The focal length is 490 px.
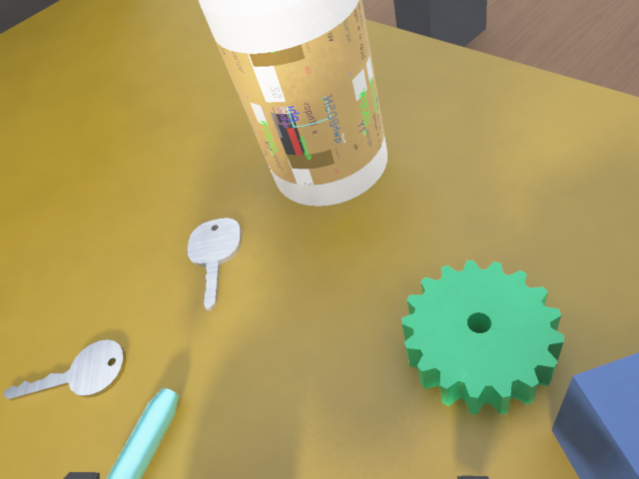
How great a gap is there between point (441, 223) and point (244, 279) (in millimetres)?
94

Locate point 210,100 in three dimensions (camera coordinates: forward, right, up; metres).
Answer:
(0.330, -0.073, 0.093)

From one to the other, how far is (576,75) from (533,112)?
1666 millimetres

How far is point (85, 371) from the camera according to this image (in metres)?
0.212

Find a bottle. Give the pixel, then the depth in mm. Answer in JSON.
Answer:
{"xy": [306, 92], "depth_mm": 194}

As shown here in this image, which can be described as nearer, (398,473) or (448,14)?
(398,473)

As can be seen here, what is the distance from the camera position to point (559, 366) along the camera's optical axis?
0.171 metres

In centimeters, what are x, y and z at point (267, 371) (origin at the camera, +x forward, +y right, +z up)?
(19.6, -2.1, -5.3)

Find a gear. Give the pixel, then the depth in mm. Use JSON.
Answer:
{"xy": [490, 352], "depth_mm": 163}

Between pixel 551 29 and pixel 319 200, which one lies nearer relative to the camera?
pixel 319 200

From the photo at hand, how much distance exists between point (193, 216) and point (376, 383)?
137 millimetres

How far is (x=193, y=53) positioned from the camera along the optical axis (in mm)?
377

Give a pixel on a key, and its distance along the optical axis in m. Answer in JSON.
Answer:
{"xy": [214, 251], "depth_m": 0.238}

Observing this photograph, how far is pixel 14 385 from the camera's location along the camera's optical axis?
0.723ft

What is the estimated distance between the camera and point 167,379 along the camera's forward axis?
8.03 inches

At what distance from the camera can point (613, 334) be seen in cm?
17.3

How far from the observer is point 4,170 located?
33.6 cm

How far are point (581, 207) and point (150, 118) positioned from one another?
0.267m

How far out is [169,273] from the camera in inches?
9.47

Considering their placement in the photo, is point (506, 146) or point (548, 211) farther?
point (506, 146)
